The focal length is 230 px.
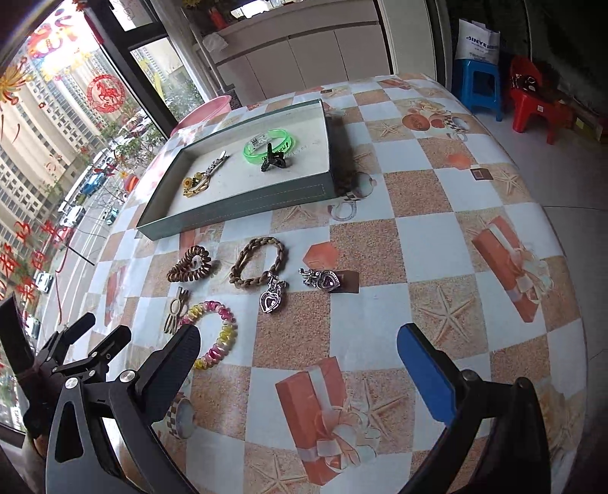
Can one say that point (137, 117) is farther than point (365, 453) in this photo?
Yes

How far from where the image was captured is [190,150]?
0.398 meters

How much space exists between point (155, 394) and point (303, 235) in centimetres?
18.9

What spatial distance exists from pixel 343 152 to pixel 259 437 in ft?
1.053

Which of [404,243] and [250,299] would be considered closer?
[404,243]

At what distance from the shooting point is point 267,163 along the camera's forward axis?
0.282 m

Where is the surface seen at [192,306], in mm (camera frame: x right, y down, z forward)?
(-113, 50, 228)

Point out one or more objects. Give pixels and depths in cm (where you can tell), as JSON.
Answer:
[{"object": "red chair", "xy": [540, 110]}, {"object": "green bangle", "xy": [271, 145]}, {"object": "blue stool", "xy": [477, 89]}, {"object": "brown spiral tie", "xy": [189, 264]}, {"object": "grey tray", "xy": [243, 207], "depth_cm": 25.5}, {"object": "braided bracelet", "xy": [258, 267]}]

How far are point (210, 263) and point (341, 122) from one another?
0.930 ft

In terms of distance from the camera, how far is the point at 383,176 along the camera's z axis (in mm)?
235

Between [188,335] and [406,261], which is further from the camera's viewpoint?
[406,261]

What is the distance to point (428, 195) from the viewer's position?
204 millimetres

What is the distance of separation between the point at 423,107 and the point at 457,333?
0.344 meters

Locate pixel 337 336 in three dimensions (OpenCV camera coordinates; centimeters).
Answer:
(3.0, 5.9, 17.0)

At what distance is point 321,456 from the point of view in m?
0.124

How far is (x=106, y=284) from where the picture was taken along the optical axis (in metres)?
0.303

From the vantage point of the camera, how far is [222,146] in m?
0.395

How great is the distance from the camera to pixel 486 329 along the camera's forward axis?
12.9 centimetres
